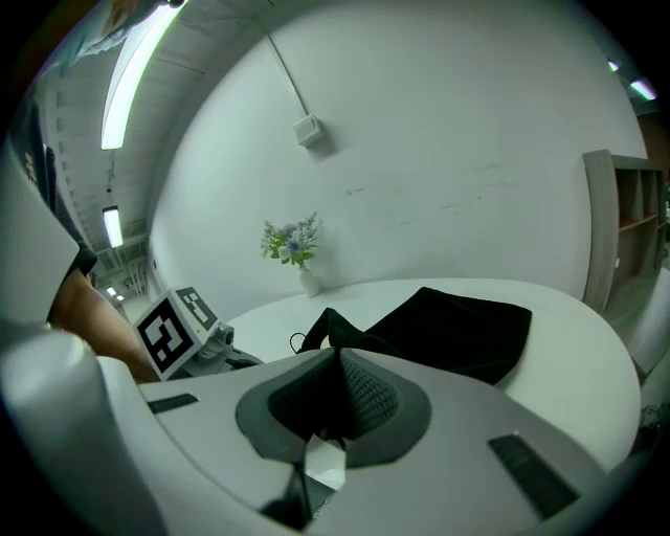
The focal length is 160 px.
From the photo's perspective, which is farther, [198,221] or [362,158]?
[198,221]

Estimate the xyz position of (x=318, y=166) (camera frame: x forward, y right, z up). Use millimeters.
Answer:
(505, -61, 361)

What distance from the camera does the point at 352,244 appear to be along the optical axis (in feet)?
1.829

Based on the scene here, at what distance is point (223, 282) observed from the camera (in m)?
0.985

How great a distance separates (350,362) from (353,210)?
500 millimetres

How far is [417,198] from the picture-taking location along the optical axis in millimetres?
431

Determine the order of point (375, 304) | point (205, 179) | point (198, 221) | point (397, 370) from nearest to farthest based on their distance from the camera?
point (397, 370), point (375, 304), point (205, 179), point (198, 221)

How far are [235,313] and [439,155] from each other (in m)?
1.452

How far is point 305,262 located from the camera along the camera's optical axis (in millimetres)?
657

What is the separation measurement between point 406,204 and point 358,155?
0.734ft

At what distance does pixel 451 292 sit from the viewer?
0.323m

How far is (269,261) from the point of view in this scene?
2.415ft

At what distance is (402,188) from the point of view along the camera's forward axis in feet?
1.437

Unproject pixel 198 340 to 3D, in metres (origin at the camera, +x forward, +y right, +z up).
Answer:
(0.104, -0.119, -0.062)

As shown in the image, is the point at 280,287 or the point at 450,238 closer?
the point at 450,238

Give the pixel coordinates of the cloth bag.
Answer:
(461,329)

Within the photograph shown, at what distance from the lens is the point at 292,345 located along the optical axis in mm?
371

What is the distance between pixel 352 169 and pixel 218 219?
2.707 feet
